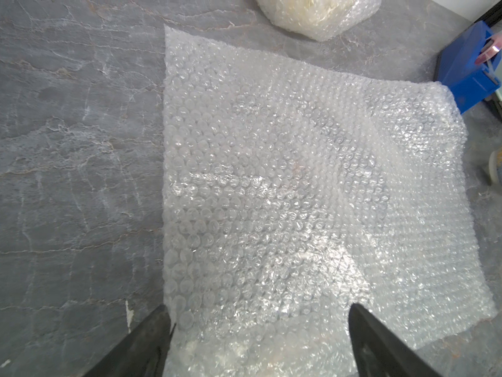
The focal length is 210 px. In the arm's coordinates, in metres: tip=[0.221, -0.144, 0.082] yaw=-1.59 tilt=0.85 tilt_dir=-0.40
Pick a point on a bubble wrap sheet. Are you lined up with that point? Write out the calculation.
Bubble wrap sheet: pixel (317, 215)
Spot straight below the gripper: (220, 289)
Error right in the picture: about 0.092 m
Error up in the picture: about 0.059 m
Picture right, in the arm's axes = (cos(yaw), sin(yaw)) = (cos(-1.59), sin(-1.59)) = (-0.019, -1.000)
Picture up, in the arm's axes = (-sin(yaw), cos(yaw)) = (1.000, -0.019)
Move = error right * picture right + error up * picture up = 0.092 * (-0.019, -1.000) + 0.059 * (1.000, -0.019) = (0.057, -0.093) m
Goal = tip + move = (0.221, -0.144) + (0.057, -0.093) = (0.278, -0.237) m
Distance to move = sqrt(0.057^2 + (-0.093)^2) = 0.109 m
Lined up (within 0.02 m)? 0.109 >= 0.02, so no
